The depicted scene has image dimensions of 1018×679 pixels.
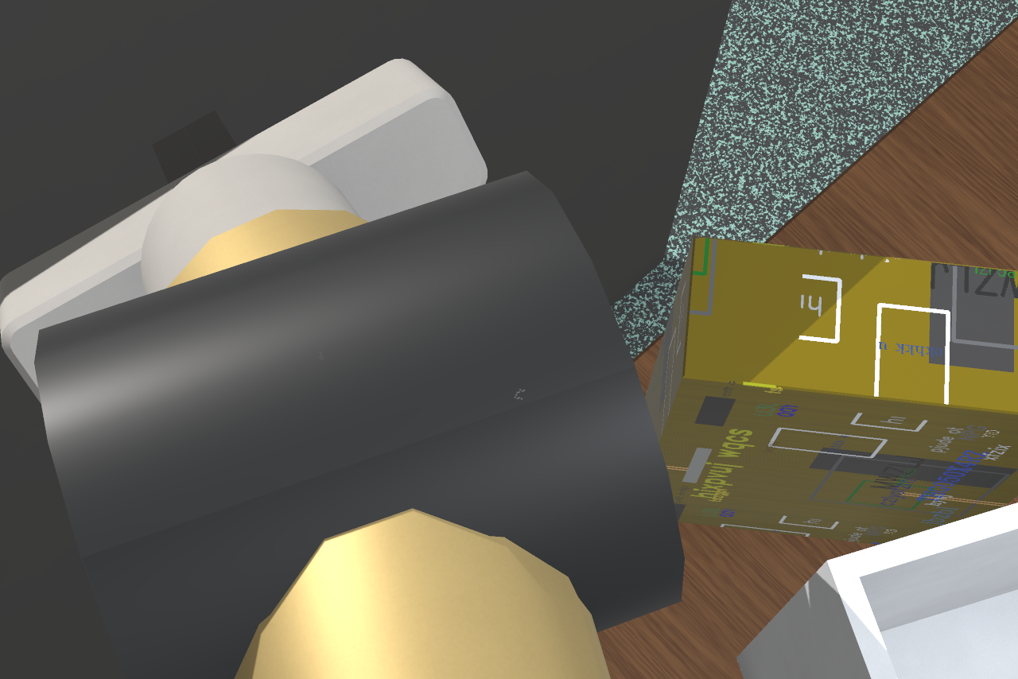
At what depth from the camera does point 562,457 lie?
1.038ft

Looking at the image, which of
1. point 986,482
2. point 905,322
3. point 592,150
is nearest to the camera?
point 905,322

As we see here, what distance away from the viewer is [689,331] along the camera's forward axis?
1.971 feet

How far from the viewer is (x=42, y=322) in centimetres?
47.7

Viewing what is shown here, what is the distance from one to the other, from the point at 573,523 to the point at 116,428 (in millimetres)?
91

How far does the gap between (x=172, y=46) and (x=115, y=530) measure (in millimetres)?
454

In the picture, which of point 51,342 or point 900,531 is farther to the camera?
point 900,531

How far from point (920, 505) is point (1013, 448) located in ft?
0.320

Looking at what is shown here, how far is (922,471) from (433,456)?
40.7 cm

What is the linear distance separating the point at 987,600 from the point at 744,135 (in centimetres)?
106.9

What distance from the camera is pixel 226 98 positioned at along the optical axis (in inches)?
31.08

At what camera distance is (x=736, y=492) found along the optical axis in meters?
0.735

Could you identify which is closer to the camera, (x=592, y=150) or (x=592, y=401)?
(x=592, y=401)

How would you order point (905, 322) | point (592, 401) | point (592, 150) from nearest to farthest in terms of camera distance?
point (592, 401), point (905, 322), point (592, 150)

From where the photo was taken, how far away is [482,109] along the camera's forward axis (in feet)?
3.419

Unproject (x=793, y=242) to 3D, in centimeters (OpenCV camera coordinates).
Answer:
(15.0, -5.2, 85.1)

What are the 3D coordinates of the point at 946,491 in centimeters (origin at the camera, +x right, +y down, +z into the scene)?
(18.9, 6.6, 69.6)

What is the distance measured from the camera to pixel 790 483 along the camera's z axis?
0.711 metres

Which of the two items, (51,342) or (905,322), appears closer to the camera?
(51,342)

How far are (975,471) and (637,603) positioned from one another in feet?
1.181

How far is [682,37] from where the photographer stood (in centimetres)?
122.9

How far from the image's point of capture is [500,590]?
1.013 feet

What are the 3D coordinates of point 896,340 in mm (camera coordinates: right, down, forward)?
(145, 0, 601)
